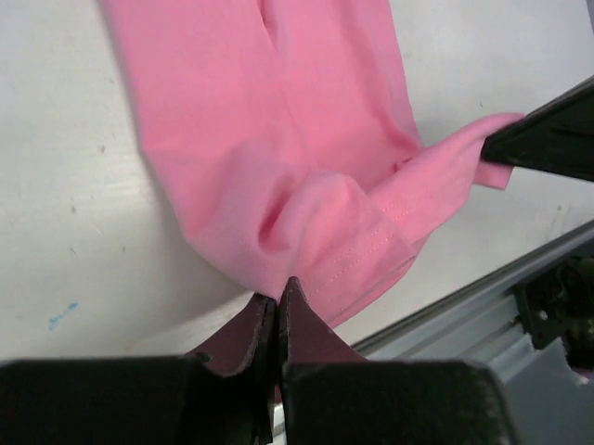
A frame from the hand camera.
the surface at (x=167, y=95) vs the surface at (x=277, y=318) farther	The surface at (x=167, y=95).
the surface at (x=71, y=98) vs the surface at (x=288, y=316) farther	The surface at (x=71, y=98).
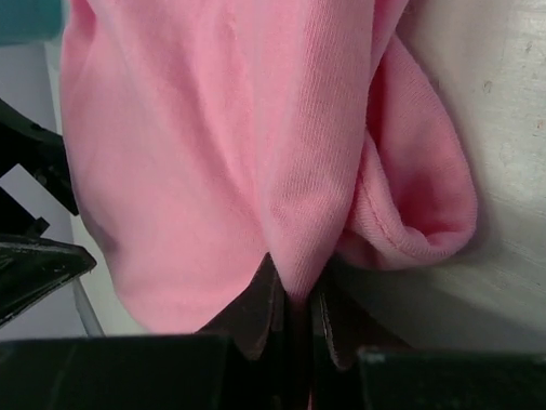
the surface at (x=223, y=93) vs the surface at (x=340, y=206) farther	The surface at (x=223, y=93).
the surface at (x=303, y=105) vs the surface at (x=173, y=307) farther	The surface at (x=173, y=307).
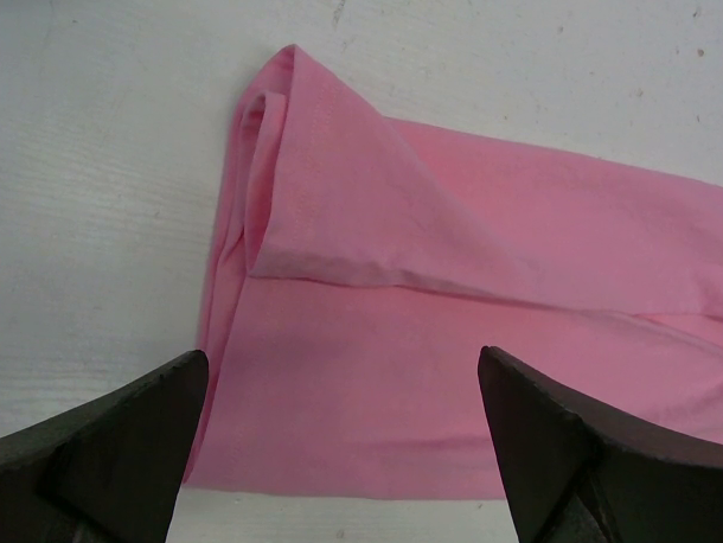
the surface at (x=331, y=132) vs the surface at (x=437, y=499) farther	The surface at (x=437, y=499).
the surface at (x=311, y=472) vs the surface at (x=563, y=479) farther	The surface at (x=311, y=472).
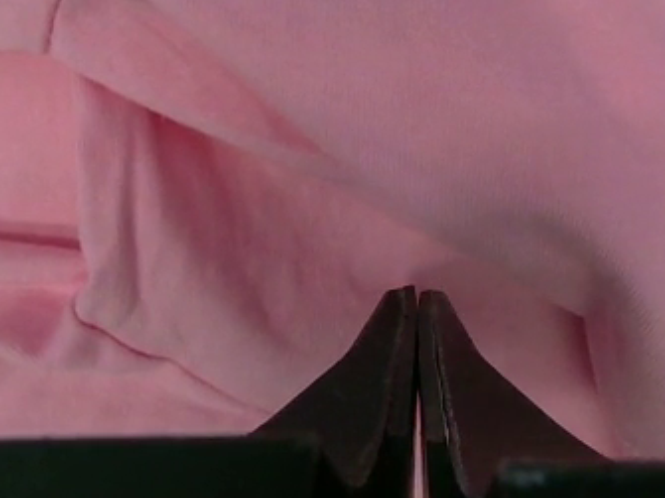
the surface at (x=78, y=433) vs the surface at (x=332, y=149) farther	The surface at (x=78, y=433).
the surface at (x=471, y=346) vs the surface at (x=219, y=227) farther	The surface at (x=219, y=227).
